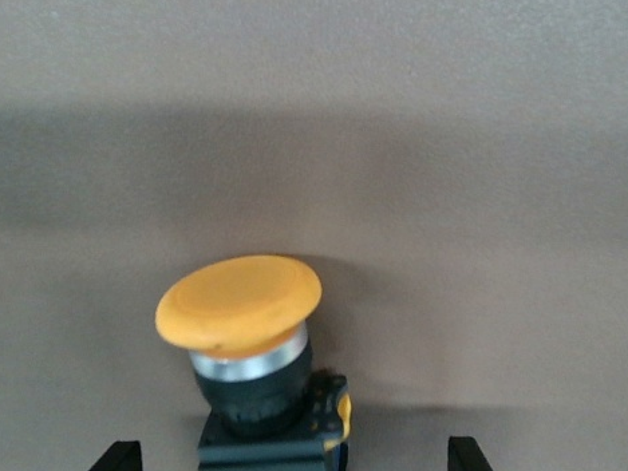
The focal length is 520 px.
What is the depth separation between pixel 611,166 and pixel 532,466, the farther of the two, in centimetres?
2.8

What's the distance to pixel 601,365 from the camera position, in centimetres?
14.0

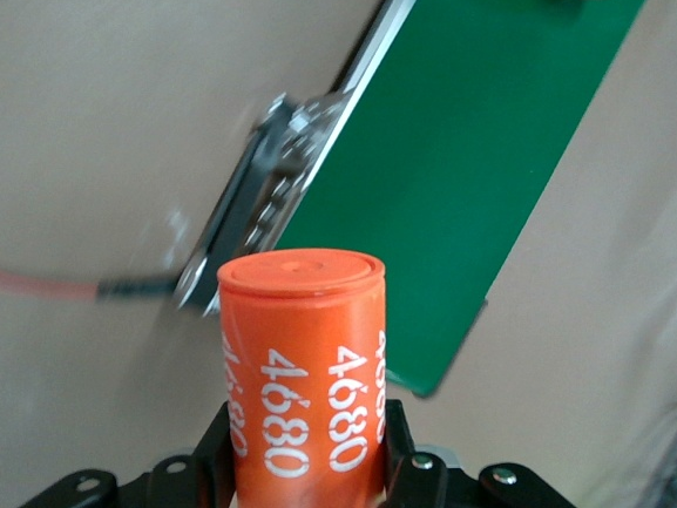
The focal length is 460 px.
What's the distance to pixel 216,31 from the camera position, in centimetres?
26.1

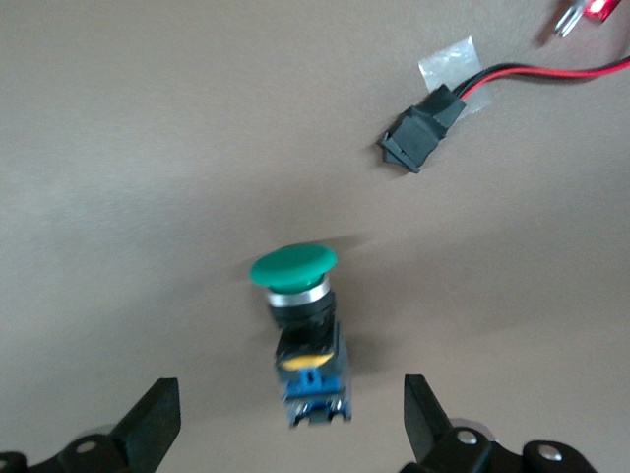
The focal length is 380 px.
What's the distance to pixel 503,201 from the camera position, in centimetres?
17.7

